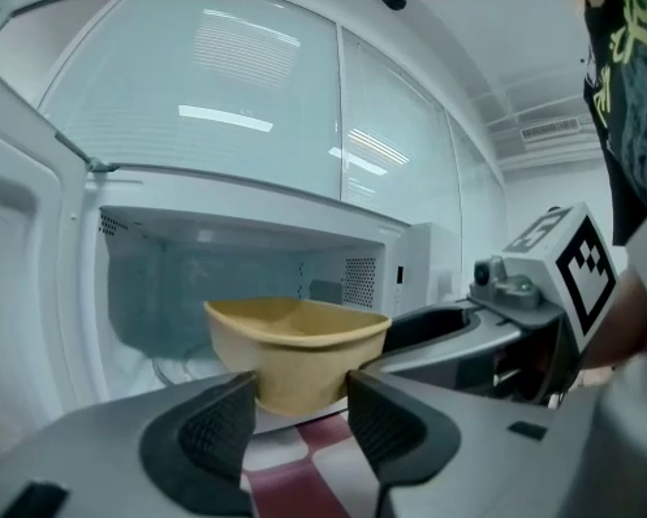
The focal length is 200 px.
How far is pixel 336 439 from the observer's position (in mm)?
167

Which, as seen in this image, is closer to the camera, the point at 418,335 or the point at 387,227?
the point at 418,335

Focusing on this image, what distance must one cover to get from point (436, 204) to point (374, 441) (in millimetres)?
1320

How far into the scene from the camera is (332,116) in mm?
701

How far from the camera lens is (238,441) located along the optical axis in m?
0.061

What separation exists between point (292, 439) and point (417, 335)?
0.172 meters

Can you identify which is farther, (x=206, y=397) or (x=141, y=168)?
(x=141, y=168)

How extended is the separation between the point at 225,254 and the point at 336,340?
352mm

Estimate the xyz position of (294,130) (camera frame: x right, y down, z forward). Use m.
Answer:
(-0.088, -0.437, 0.605)

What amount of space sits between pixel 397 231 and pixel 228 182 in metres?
0.202

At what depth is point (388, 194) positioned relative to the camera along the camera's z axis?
85.4 centimetres

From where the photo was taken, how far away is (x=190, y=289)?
1.077 ft

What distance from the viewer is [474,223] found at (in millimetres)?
1555

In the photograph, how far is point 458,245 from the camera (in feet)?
0.902

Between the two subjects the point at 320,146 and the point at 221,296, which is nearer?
the point at 221,296

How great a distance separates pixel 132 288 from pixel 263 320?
17.2 cm

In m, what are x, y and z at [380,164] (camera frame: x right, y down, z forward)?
(0.259, -0.422, 0.839)

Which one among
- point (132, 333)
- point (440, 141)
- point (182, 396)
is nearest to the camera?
point (182, 396)

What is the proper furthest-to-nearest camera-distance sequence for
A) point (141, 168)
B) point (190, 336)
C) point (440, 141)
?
1. point (440, 141)
2. point (190, 336)
3. point (141, 168)

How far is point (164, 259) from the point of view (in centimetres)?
29.8

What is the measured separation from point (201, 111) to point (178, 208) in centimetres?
56.4

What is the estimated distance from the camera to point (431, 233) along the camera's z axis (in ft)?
0.774

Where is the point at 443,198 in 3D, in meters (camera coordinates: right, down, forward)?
(0.781, -0.402, 1.186)
